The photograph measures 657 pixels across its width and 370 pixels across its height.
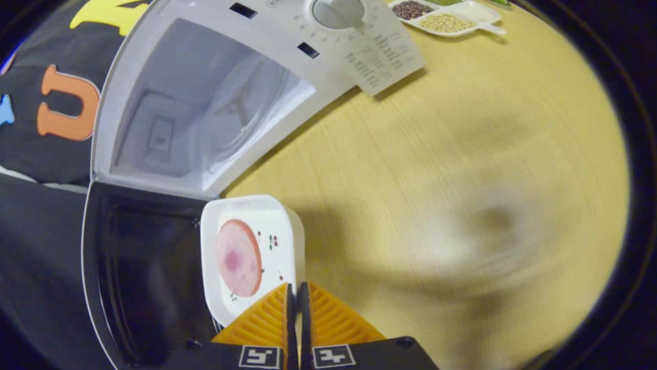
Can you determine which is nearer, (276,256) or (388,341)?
(388,341)

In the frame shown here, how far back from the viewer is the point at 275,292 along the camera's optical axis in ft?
0.39

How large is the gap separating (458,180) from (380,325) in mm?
179

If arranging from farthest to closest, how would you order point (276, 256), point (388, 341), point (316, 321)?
point (276, 256), point (316, 321), point (388, 341)

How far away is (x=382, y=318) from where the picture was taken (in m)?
0.19

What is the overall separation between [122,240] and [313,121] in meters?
0.43

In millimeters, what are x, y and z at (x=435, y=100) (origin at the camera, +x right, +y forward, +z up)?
(117, 203, 101)

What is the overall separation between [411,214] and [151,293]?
0.49 m

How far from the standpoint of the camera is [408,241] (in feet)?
0.63

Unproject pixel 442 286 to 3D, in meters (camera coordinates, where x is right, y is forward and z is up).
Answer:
(0.108, 0.164, -0.100)

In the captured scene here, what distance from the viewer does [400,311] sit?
0.18 meters

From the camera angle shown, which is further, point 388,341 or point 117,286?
point 117,286

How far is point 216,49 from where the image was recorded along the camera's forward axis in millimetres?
277

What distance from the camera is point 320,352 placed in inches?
2.28

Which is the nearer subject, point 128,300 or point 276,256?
point 276,256

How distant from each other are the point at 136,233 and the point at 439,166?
20.08 inches

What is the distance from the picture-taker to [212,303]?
197 mm

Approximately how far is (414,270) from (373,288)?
50 millimetres

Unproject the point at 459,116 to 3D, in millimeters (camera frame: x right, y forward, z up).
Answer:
(134, 186, 78)

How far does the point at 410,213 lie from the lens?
7.76 inches

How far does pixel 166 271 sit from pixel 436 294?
0.47 m

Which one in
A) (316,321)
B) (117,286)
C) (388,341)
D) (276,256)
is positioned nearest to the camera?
(388,341)

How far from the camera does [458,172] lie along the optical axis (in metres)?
0.18
